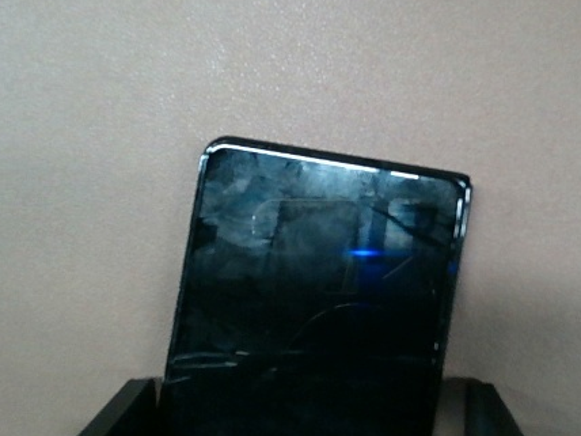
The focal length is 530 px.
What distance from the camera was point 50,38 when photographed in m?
0.161

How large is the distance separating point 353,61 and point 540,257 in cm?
7.5

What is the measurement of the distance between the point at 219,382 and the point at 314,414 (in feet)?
0.087

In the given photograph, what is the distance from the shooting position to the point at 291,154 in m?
0.140

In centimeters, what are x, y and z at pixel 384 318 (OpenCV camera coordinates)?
(2.5, 2.6, 13.6)

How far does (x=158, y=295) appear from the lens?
6.15 inches

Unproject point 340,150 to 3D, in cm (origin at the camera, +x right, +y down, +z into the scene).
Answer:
(1.4, -1.9, 14.7)

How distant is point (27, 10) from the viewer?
0.162 meters

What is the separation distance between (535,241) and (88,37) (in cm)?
14.1

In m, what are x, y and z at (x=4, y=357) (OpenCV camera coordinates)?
(-0.083, 0.041, 0.164)

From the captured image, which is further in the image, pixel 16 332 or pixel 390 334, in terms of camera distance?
pixel 16 332

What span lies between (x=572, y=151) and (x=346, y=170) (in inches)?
2.47

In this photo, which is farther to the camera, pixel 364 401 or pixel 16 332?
pixel 16 332

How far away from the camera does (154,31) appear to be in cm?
15.5

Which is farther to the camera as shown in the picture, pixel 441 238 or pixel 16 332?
pixel 16 332

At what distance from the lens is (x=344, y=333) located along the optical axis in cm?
13.7

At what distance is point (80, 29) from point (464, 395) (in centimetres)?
15.2

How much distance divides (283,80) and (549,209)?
0.082m

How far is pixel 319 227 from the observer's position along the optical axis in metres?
0.138

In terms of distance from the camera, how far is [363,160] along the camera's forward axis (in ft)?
0.449

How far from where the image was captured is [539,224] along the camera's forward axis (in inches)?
5.42
